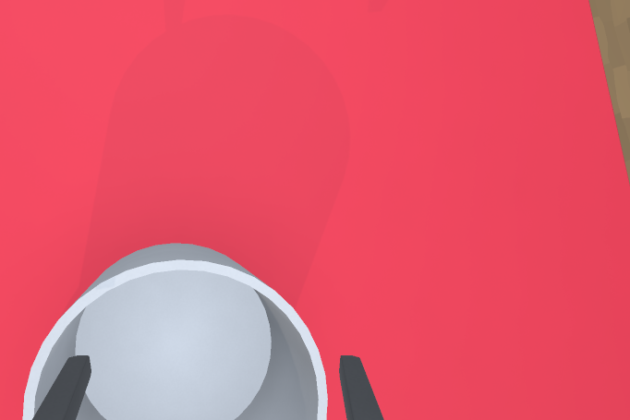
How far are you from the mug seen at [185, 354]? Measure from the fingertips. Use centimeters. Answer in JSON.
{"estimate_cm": 11.0}
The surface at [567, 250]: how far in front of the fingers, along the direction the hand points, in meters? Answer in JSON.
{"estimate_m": 0.133}
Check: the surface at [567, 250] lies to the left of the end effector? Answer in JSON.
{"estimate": false}
